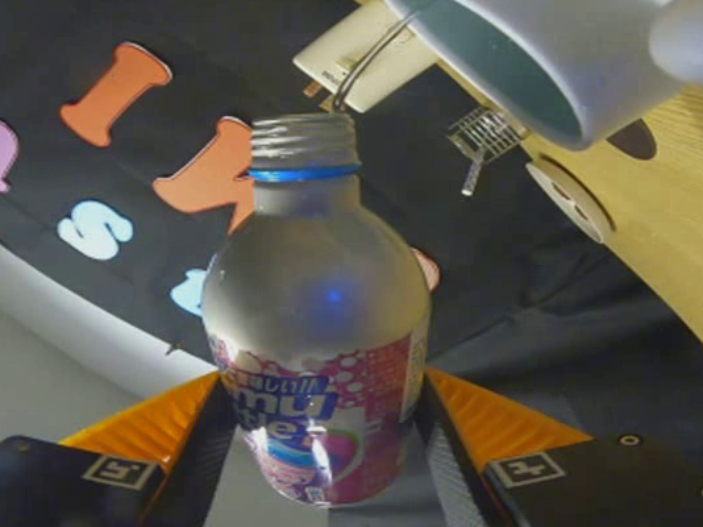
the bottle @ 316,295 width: 6 centimetres
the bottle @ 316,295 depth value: 10 centimetres
